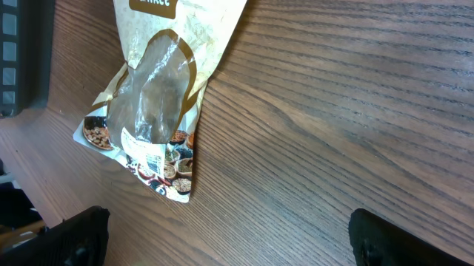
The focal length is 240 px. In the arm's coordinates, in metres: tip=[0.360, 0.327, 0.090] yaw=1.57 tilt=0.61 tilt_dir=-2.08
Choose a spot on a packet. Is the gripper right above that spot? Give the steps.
Packet: pixel (137, 126)
Where the gripper would land: (303, 163)
Error right in the picture: about -0.126 m
Error up in the picture: about 0.023 m
Picture right, in the arm's axes = (cos(yaw), sin(yaw)) = (cos(1.57), sin(1.57)) = (0.001, 1.000)
Picture up, in the arm's axes = (-sin(yaw), cos(yaw)) = (-1.000, 0.001)
Move = error right * picture right + error up * picture up = -0.126 * (0.001, 1.000) + 0.023 * (-1.000, 0.001) = (-0.023, -0.126) m
Goal = tip + move = (0.360, 0.327) + (-0.023, -0.126) = (0.337, 0.201) m
Length of the move = sqrt((-0.023)^2 + (-0.126)^2) = 0.128 m
Lined up (within 0.02 m)? 0.128 >= 0.02, so no
